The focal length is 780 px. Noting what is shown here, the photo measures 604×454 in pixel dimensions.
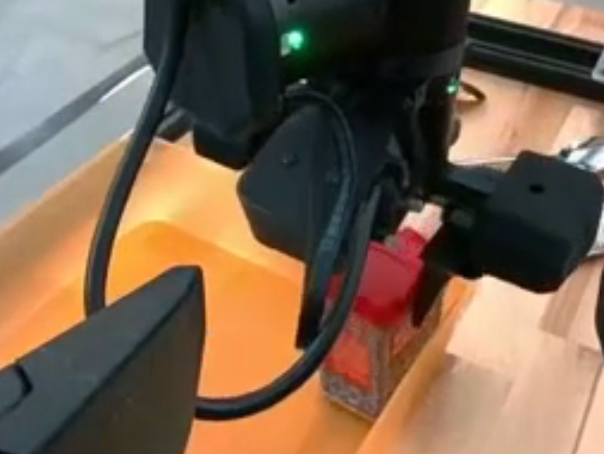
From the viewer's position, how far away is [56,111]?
2.336 meters

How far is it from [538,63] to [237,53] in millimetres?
526

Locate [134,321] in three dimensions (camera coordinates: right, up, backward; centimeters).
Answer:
(-1.8, -1.0, -8.7)

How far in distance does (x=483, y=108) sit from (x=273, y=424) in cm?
36.1

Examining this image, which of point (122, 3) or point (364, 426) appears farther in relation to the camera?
point (122, 3)

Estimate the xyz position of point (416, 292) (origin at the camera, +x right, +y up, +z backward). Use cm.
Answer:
(5.8, -3.2, -39.1)

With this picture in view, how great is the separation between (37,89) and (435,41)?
2.342 metres

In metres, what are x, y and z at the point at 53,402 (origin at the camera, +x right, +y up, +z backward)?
(-0.021, -0.015, -0.069)

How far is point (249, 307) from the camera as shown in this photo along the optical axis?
50.0 cm

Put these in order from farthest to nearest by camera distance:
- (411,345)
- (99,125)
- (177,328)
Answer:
(99,125), (411,345), (177,328)

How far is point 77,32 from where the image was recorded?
2.695 m

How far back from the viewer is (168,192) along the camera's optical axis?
0.544 metres

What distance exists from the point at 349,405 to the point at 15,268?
223 millimetres

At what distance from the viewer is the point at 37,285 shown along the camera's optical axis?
1.662ft

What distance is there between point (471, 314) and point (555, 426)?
0.294ft

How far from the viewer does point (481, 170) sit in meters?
0.341

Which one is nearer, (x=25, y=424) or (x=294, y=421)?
(x=25, y=424)

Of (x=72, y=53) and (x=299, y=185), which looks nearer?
(x=299, y=185)

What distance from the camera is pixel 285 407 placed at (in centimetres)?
44.6

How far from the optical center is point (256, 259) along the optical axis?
0.527m

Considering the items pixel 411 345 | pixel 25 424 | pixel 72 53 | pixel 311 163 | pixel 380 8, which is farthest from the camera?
pixel 72 53

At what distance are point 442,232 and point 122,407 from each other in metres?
0.277

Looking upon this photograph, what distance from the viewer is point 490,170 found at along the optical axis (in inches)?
13.43
